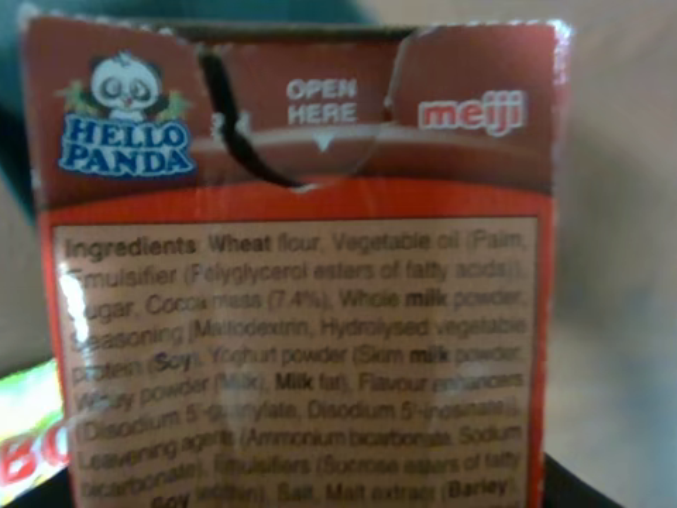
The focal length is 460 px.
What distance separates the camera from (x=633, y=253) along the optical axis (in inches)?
13.31

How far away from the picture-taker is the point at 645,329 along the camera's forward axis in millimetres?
322

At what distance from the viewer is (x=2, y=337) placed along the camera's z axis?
22.9cm

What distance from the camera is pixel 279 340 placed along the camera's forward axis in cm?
5.9

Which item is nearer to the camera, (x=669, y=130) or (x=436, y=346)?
(x=436, y=346)

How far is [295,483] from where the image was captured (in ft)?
0.198

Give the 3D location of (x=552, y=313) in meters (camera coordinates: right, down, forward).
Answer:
(0.140, 0.040, 0.308)

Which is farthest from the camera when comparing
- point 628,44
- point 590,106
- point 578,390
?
point 628,44

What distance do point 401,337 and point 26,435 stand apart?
231 millimetres

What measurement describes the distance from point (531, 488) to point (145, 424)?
0.049m

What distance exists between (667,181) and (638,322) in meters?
0.123

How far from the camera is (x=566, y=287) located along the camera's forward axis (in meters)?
0.317

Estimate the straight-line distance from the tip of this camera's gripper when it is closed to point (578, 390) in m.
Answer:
0.262

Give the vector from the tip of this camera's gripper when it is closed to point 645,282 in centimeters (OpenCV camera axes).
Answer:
(22.3, -1.3, 23.8)

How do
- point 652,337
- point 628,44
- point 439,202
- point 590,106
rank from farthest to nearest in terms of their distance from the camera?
point 628,44 → point 590,106 → point 652,337 → point 439,202

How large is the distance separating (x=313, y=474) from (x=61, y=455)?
20.4 centimetres

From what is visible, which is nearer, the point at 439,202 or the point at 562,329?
the point at 439,202

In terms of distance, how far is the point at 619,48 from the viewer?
397 millimetres

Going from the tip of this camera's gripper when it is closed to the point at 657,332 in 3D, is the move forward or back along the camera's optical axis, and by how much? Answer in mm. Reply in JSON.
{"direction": "forward", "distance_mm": 228}

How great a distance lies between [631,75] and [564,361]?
255 mm

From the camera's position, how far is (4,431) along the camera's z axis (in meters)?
0.209

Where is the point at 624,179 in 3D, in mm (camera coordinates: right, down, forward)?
(216, -56, 356)

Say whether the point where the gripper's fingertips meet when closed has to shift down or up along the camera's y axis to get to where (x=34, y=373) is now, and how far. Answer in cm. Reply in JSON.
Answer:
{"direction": "down", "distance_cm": 2.6}

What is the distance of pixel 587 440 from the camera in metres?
0.289

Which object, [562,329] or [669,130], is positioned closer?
[562,329]

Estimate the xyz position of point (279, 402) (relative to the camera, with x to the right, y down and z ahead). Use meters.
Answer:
(-0.008, 0.019, 0.059)

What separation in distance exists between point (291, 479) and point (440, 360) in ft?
0.083
